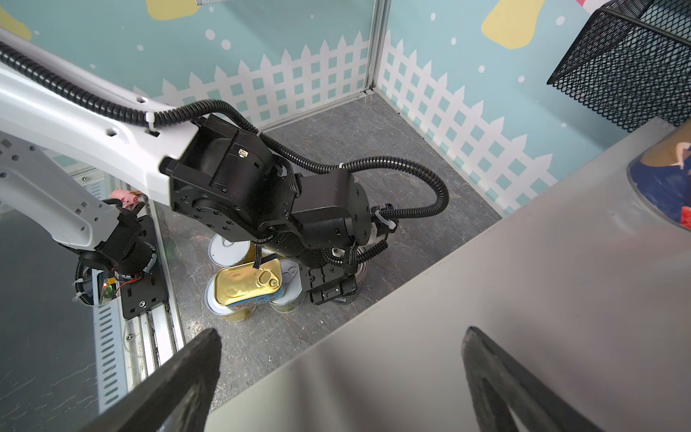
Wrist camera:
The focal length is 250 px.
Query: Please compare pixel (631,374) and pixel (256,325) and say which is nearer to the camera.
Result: Pixel (631,374).
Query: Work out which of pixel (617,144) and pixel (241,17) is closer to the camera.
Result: Pixel (617,144).
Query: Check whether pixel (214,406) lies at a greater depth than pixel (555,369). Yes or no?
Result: Yes.
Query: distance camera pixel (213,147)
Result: 20 cm.
